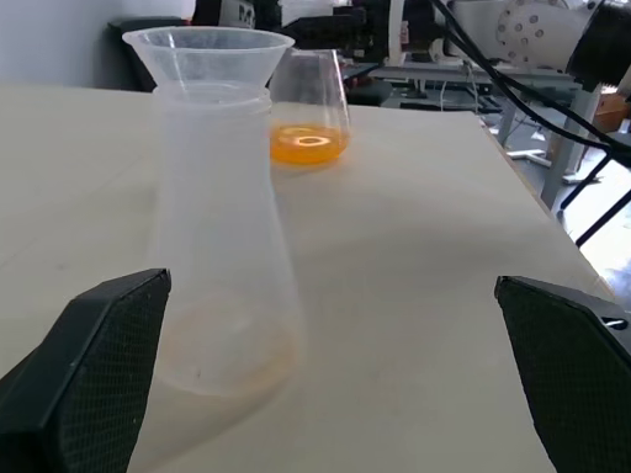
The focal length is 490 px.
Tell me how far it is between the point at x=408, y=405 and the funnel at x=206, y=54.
approximately 0.155 metres
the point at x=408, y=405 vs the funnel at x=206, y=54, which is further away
the point at x=408, y=405
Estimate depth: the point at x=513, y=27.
approximately 0.370 metres
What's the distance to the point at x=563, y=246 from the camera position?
approximately 0.343 metres
